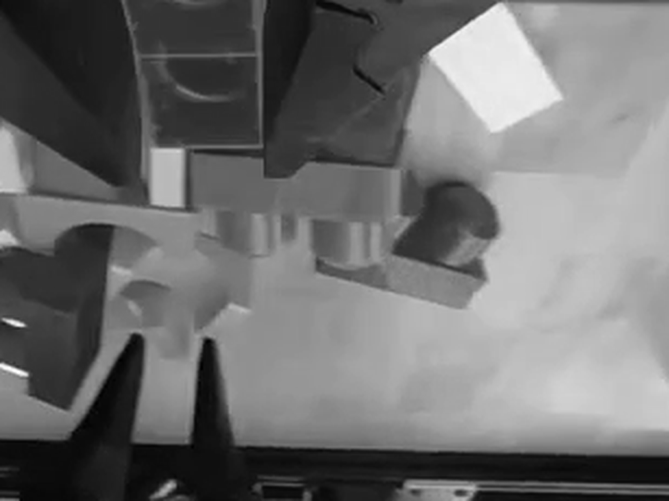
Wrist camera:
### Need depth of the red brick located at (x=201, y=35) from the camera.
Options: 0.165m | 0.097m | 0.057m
0.165m

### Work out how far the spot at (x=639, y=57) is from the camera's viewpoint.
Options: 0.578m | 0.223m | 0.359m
0.223m

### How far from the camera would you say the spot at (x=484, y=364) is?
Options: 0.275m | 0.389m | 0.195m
0.389m

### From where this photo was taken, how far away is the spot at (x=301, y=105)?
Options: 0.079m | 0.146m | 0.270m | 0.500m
0.079m

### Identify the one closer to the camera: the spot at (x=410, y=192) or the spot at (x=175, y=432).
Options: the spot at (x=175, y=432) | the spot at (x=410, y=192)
the spot at (x=410, y=192)

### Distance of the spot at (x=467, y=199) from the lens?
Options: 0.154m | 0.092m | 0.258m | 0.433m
0.258m

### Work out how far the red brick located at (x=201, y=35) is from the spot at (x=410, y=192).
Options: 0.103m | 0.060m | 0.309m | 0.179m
0.103m

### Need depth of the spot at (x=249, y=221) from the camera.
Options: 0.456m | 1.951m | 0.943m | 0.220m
0.220m

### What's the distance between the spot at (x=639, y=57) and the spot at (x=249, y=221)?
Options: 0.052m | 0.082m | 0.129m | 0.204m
0.129m

